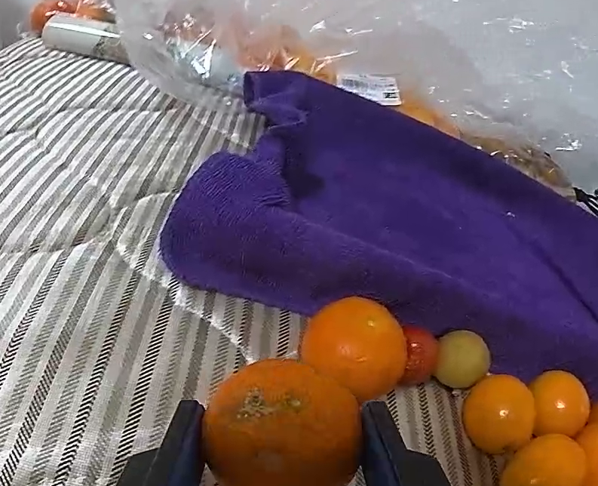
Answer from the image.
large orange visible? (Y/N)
Y.
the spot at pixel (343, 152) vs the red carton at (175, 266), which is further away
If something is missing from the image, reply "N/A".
N/A
